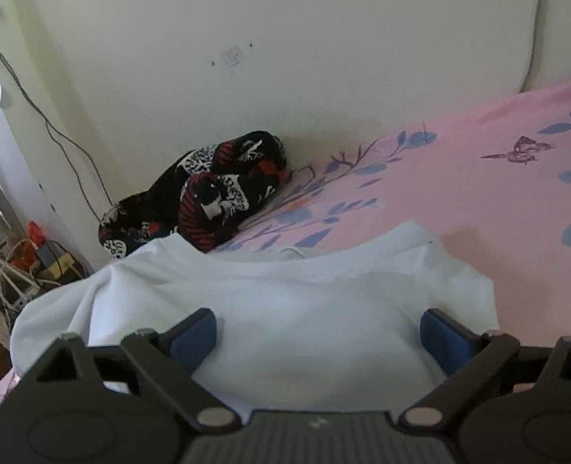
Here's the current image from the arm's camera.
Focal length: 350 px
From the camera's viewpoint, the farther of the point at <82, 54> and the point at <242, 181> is the point at <82, 54>.
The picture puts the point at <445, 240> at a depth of twenty-two centimetres.
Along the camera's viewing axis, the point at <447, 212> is twenty-five centimetres out.
